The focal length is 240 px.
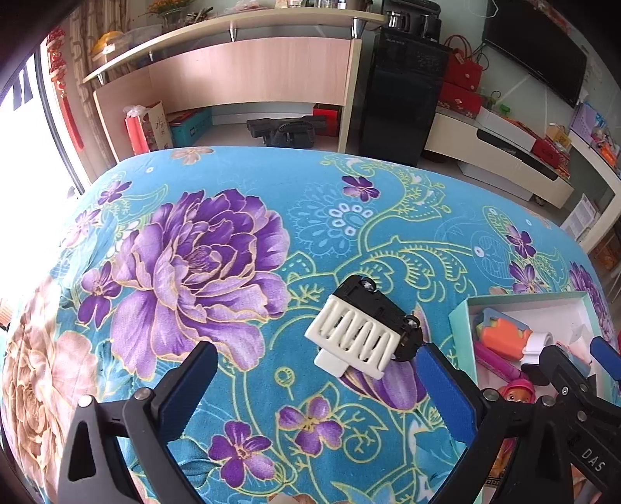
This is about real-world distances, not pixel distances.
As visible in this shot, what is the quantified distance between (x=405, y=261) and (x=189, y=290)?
19.6 centimetres

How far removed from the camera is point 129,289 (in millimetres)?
175

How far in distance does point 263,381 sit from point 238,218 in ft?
0.524

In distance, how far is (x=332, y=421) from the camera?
0.453ft

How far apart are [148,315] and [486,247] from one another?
36.0cm

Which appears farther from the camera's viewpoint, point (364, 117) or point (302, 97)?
point (302, 97)

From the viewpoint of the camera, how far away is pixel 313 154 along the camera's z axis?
0.300 metres

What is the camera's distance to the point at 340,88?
96.0 centimetres

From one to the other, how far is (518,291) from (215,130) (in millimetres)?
1698

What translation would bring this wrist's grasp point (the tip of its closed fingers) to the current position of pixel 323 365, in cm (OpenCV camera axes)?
(0.6, 3.0, 2.9)

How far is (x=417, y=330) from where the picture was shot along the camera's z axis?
160mm

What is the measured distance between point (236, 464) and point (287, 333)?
104 mm

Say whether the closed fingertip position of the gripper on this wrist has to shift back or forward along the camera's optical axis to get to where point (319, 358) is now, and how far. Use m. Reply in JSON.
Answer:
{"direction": "forward", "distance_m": 0.030}

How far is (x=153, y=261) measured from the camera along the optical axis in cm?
19.5

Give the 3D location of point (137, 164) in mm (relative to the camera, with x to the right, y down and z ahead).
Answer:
(-304, -186, 293)

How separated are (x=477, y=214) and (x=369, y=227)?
169mm

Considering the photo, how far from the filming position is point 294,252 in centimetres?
21.1

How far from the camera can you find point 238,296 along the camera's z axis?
0.184 m

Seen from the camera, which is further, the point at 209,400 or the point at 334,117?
the point at 334,117

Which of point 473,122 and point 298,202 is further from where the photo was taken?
point 473,122

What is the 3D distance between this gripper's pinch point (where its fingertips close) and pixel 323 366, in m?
0.042

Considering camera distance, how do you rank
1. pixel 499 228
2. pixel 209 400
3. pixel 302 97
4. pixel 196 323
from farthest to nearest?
pixel 302 97 > pixel 499 228 > pixel 196 323 > pixel 209 400

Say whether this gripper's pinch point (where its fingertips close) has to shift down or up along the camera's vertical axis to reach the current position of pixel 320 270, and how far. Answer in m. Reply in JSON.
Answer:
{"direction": "up", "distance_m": 0.038}

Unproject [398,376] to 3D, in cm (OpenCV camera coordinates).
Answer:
(6.1, 7.7, 15.8)

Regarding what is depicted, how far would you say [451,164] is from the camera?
1.201 metres

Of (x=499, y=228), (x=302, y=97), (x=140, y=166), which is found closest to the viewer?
(x=499, y=228)

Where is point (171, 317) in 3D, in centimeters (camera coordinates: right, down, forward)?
(-11.7, 3.6, 16.8)
